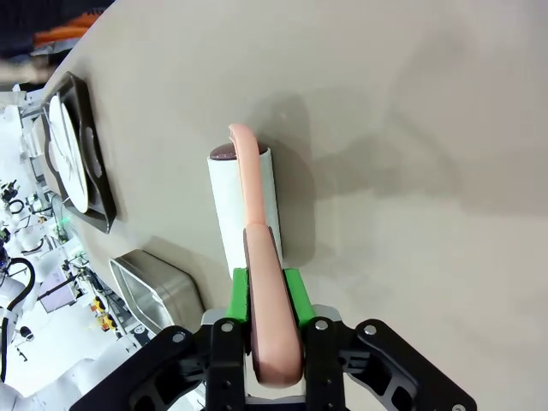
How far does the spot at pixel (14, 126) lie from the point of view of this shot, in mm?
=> 2477 mm.
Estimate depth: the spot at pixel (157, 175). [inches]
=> 13.7 in.
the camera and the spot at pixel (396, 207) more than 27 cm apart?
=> No.
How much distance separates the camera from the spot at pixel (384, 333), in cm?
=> 10.0 cm.
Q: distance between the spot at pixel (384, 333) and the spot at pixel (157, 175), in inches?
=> 12.4 in.
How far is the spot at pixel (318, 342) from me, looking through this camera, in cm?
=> 10.0 cm.
